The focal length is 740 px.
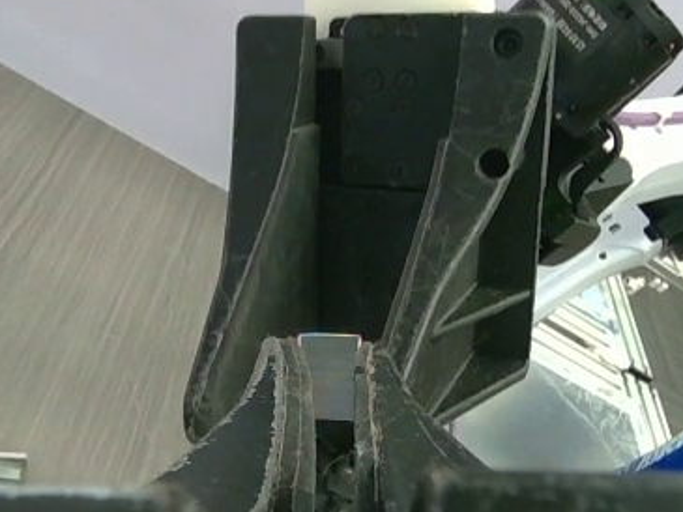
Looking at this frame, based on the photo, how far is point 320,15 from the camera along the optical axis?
228mm

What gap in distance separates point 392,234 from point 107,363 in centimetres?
42.5

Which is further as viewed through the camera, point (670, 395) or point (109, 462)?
point (670, 395)

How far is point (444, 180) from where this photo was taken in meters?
0.185

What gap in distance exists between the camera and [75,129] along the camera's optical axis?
0.739m

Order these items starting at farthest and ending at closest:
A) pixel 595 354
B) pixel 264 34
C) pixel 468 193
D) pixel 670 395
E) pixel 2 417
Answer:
pixel 670 395
pixel 595 354
pixel 2 417
pixel 264 34
pixel 468 193

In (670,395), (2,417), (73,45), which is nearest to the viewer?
(2,417)

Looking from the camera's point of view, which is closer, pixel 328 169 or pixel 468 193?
pixel 468 193

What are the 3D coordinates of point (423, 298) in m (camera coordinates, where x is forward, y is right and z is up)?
(0.171, 0.019, -0.010)

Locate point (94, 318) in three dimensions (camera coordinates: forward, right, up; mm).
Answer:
(606, -204, -52)

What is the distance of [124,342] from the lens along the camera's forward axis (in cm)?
60.8

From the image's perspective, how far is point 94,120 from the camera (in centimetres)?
76.7

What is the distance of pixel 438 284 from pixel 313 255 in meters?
0.060

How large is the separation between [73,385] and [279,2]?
41.5 cm

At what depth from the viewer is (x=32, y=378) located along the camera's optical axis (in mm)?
539

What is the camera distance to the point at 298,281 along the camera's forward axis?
0.701ft

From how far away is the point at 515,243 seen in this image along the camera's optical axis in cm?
20.6

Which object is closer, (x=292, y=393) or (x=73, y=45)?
(x=292, y=393)

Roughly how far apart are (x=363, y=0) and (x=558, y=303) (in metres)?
0.388

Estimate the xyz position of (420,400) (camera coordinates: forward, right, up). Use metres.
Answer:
(0.178, 0.019, -0.035)

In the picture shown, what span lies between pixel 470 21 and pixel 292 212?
0.070 metres

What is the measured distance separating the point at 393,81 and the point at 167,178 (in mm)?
596

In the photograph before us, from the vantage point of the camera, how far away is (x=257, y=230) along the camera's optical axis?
19.3 cm
